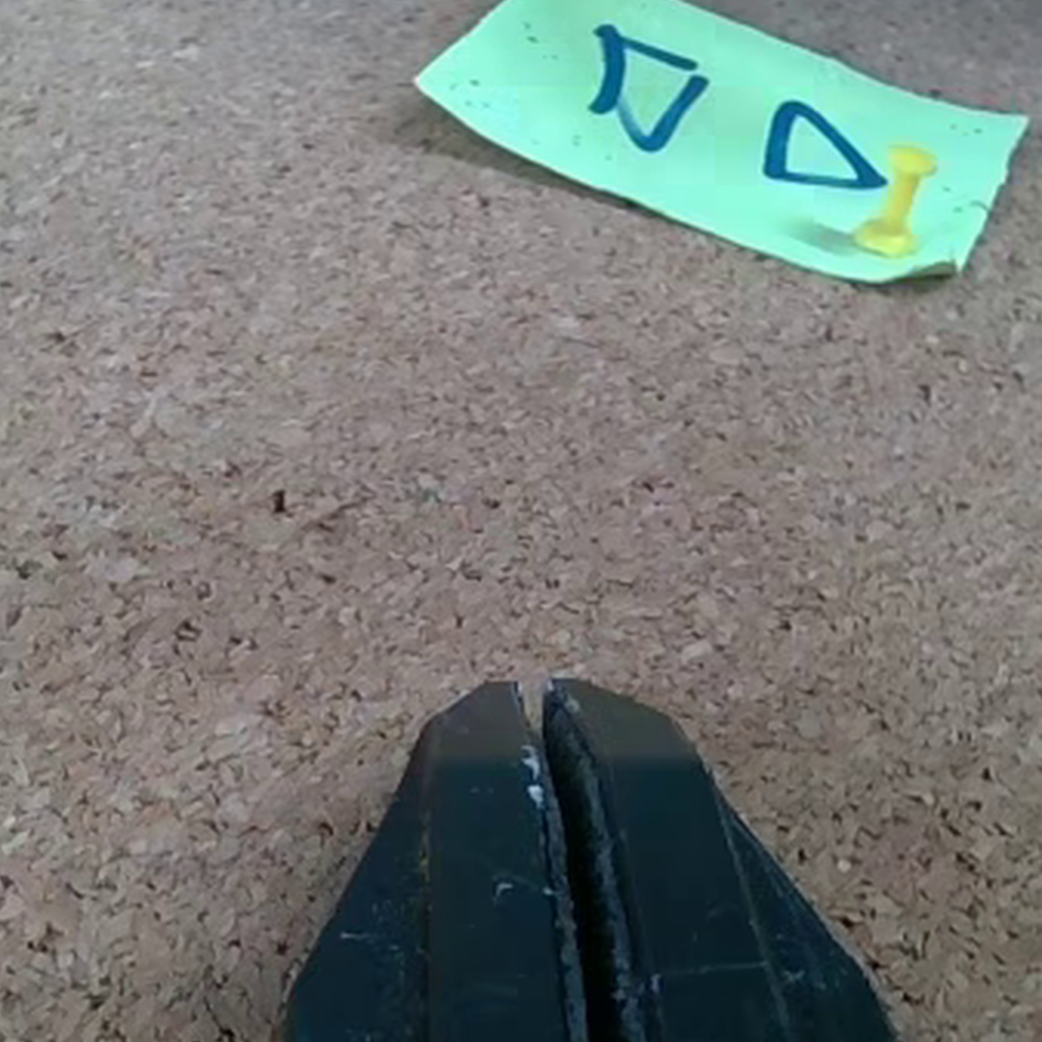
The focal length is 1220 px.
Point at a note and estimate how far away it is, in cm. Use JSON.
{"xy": [713, 103], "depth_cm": 17.9}
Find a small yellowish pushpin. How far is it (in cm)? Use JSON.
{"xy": [907, 180], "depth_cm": 16.9}
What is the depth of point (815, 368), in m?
0.14
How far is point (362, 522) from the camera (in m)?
0.12
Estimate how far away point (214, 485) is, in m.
0.13
